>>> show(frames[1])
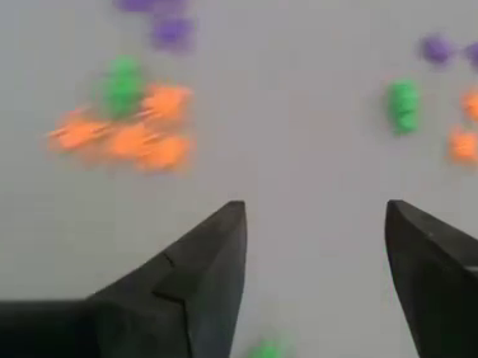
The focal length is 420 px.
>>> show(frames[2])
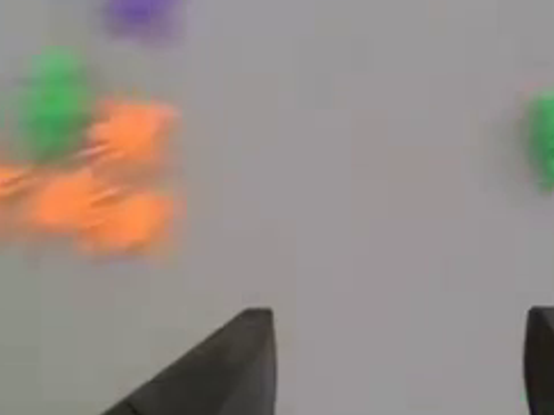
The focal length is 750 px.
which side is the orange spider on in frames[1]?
Left.
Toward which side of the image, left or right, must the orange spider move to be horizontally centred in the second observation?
Right.
